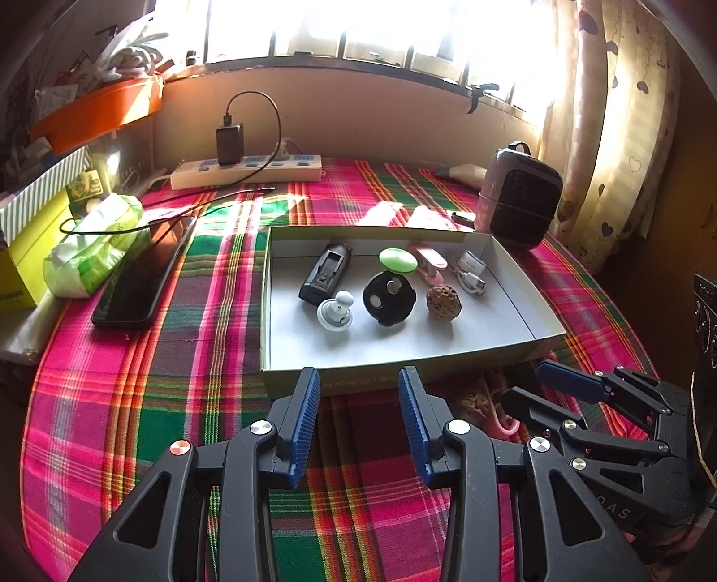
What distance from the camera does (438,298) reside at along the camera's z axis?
0.212 meters

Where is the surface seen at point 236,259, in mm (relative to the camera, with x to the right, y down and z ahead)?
(-117, -43, 245)

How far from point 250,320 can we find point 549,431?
209mm

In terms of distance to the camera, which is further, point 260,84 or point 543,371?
point 260,84

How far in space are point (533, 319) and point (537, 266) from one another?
5.91 inches

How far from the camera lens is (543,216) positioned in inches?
11.78

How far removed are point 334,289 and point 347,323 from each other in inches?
1.18

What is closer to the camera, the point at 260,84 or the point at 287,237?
the point at 287,237

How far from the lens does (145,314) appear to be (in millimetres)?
173

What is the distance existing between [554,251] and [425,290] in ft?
1.039

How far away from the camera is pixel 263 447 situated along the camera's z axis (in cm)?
7.1

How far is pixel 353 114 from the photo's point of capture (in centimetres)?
46.7

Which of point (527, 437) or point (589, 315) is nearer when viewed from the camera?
point (527, 437)

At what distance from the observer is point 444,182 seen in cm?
50.4

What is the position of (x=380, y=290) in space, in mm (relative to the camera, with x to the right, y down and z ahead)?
(17, -11, 210)

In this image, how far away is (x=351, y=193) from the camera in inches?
15.23

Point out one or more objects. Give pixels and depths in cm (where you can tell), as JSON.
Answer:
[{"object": "white cable", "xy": [471, 273]}, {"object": "white earbud", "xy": [334, 311], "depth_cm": 19.1}, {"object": "phone", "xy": [135, 287], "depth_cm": 19.5}, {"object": "walnut", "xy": [442, 303], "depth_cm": 21.0}, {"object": "green knob", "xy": [398, 261], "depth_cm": 22.3}, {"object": "pink clip", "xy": [428, 264], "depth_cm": 25.2}]

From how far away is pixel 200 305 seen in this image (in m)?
0.202
